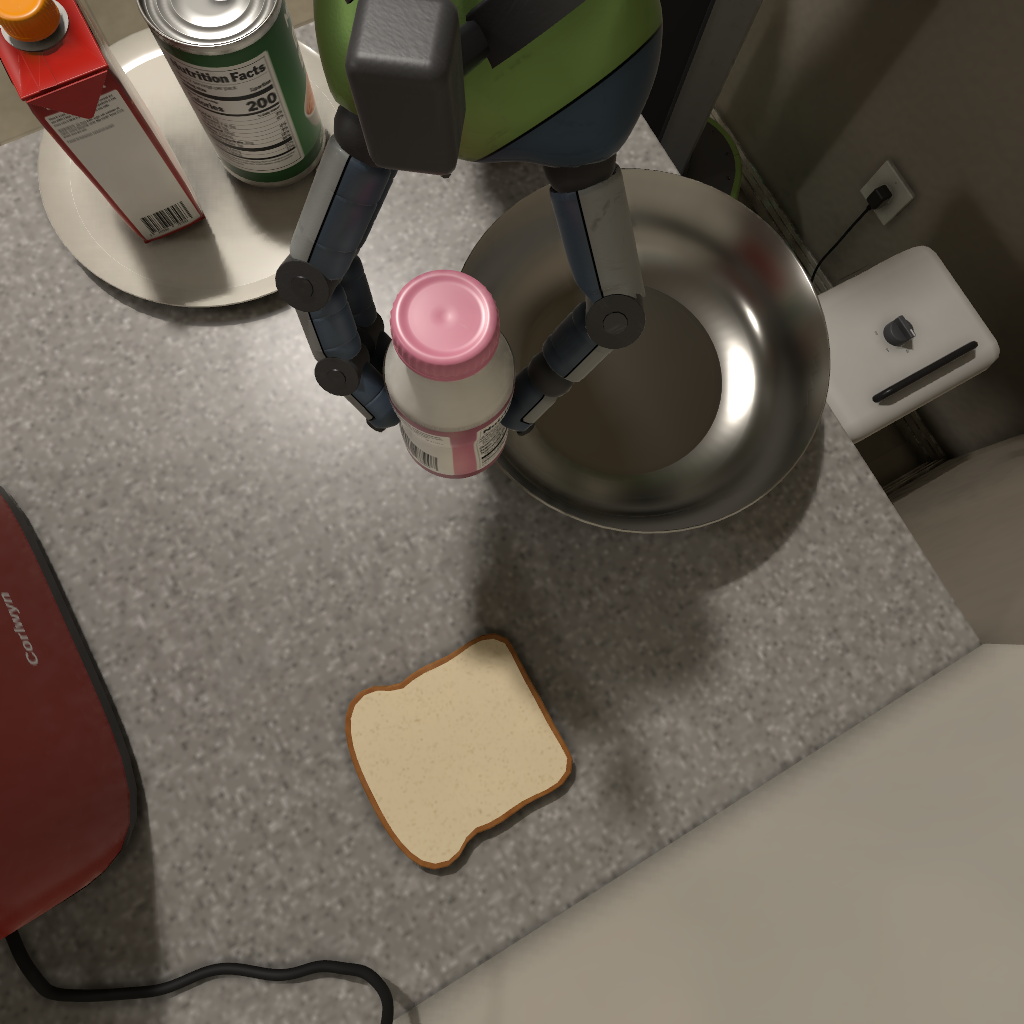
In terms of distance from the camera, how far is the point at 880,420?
0.929 metres

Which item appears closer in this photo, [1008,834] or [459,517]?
[1008,834]

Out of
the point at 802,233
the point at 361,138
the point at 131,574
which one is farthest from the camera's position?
the point at 802,233

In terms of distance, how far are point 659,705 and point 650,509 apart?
12.3 cm

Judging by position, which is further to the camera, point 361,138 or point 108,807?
point 108,807

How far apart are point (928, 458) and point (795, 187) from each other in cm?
64.6

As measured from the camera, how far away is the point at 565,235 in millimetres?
203

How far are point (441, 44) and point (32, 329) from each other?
17.28 inches

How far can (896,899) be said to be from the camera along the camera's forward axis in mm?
251

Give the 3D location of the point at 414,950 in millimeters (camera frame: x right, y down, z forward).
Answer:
(-56, 253, 375)

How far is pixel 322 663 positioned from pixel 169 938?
17.0 cm

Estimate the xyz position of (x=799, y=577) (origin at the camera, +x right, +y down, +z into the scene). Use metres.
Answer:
(0.189, 0.043, 0.427)

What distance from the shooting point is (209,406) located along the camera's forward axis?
42.4 cm

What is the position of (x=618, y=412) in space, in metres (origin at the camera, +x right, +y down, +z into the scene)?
(0.071, -0.066, 0.432)

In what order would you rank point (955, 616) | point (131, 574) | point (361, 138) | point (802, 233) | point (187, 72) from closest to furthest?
point (361, 138), point (187, 72), point (131, 574), point (955, 616), point (802, 233)

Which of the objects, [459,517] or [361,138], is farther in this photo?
[459,517]

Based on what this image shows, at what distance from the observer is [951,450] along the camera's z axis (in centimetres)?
134.7

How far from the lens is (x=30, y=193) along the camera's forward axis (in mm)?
442

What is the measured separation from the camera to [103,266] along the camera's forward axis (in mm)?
425

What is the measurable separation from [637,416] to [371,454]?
0.177m

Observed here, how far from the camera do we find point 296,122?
40.8 cm

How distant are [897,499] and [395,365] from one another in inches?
49.90

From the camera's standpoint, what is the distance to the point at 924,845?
272 mm
